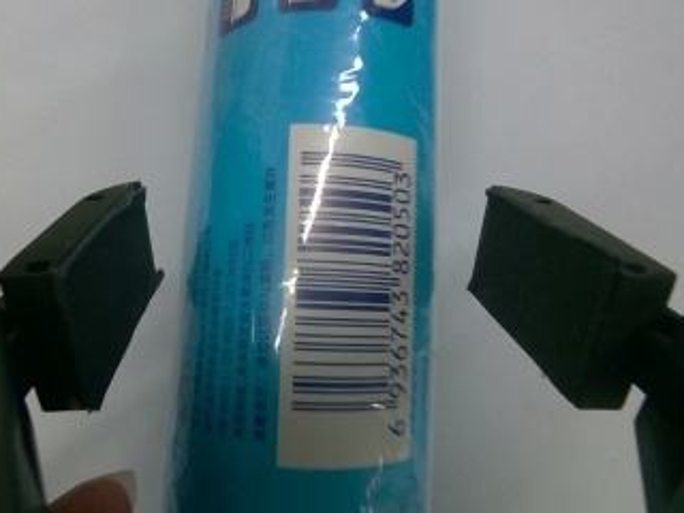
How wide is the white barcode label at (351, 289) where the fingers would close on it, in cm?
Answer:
About 2.3 cm
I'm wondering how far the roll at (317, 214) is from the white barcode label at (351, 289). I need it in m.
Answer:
About 0.014 m
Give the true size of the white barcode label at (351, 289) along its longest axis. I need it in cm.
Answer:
About 5.8 cm
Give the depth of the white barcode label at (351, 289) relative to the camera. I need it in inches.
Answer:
About 3.1 in
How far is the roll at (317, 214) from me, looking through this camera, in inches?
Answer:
About 3.2 in
